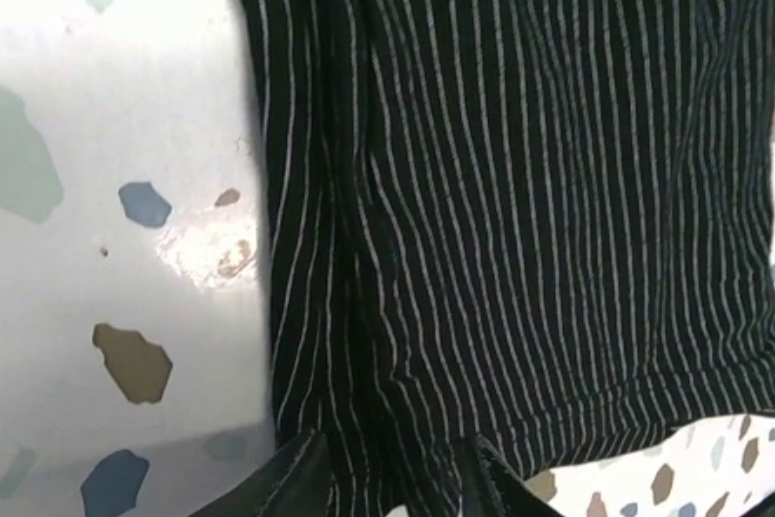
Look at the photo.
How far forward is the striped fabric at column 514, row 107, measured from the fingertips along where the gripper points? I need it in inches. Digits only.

2.7

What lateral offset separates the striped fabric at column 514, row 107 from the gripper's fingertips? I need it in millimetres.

right 29

